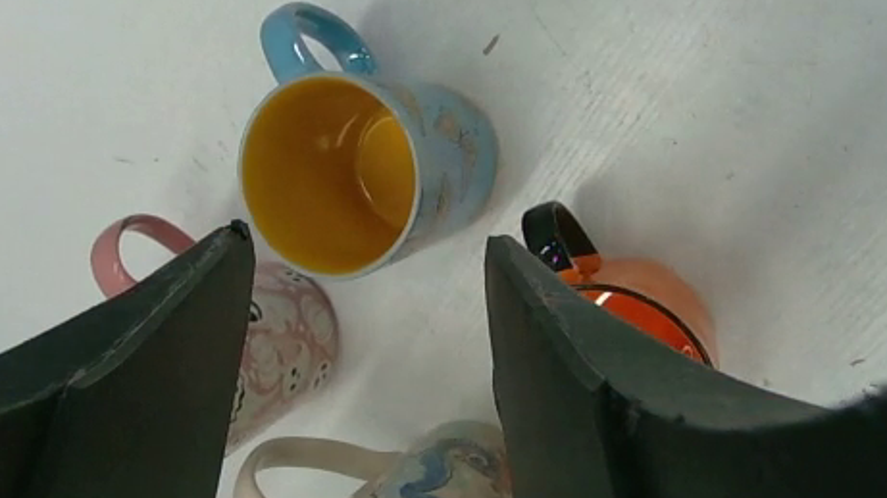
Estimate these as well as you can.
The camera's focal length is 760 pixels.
> If the pink patterned mug at (x=268, y=337) were pushed farther away from the gripper in the camera view, which side of the gripper would it end up on, right or left?
left
> If this photo were flipped upside down, would the orange mug at (x=643, y=298) appear above the blue design at (x=437, y=477)?
no
> If you trim the photo inward from its right edge, which gets cut off first, the pink patterned mug at (x=268, y=337) or the blue design at (x=437, y=477)?
the blue design
> Reading the image line by line, starting at the top like a page of text, which of the pink patterned mug at (x=268, y=337) or the blue design at (x=437, y=477) comes earlier?
the pink patterned mug
> If you ran np.flipud on the photo, which side would the orange mug at (x=643, y=298) appear on, left or right?
right
> Would shifting the orange mug at (x=643, y=298) a little to the right in the picture bring it closer to the blue design at (x=437, y=477) there?
no
